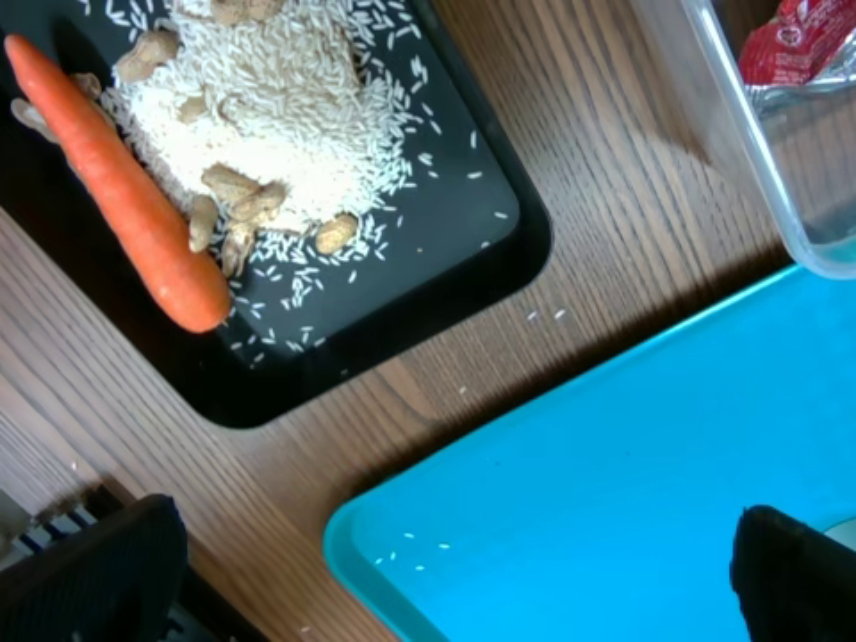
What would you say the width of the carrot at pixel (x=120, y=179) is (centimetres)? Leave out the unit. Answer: 2.4
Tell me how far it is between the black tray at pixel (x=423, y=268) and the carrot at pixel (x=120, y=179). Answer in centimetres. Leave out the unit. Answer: 13.6
